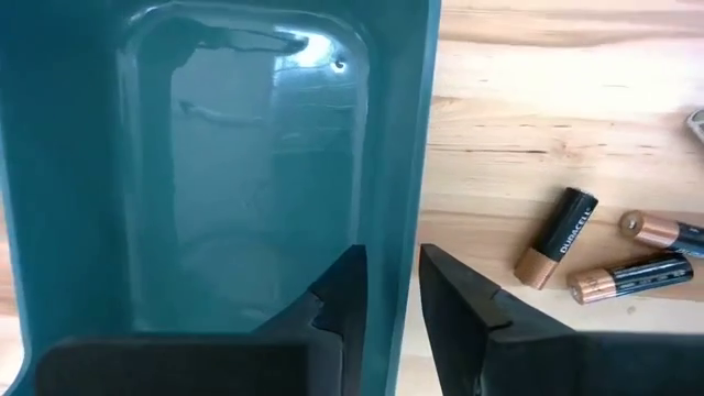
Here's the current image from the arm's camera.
Prompt: left or right of the gripper, the black-and-copper battery at column 536, row 265?
Response: right

Prompt: The dark teal tray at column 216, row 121, left of the hand or right of it?
Response: left

Prompt: If the end effector travels 8.7 cm straight along where it's pointed, does it stop short of the black-and-copper battery at column 536, row 265? (Y/N)
Response: N

Prompt: how far do I still have to push forward to be even with the dark teal tray
Response: 6.9 cm

Prompt: Do the fingers need to come up or go down in the wrist cam's view to aim at the dark teal tray?
Response: up

Prompt: In the wrist camera's image, what's the vertical gap between the black-and-copper battery at column 536, row 265 and the gripper's pointing direction?
Response: down 2.8 cm

